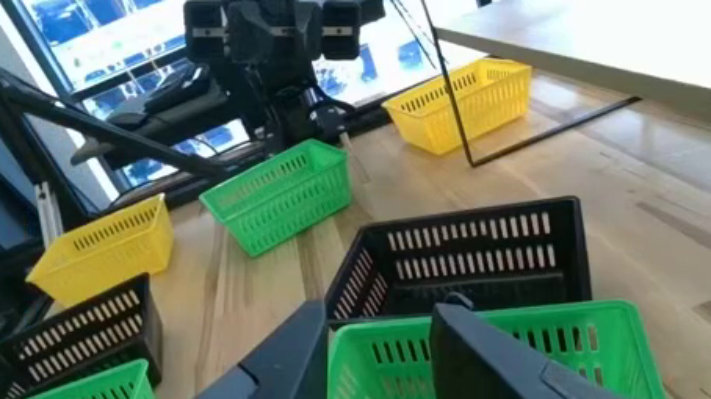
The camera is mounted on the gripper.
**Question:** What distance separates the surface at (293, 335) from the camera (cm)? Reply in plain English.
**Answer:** That's 8.3 cm.

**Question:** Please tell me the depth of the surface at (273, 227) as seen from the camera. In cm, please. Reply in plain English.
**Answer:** I'd say 52.6 cm.

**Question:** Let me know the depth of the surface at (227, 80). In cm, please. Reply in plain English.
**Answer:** It's about 110.6 cm away.

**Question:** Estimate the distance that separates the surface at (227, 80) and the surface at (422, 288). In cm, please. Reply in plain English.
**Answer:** approx 84.9 cm

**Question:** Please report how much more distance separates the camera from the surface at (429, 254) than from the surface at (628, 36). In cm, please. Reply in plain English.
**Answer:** It's 10.5 cm farther away.

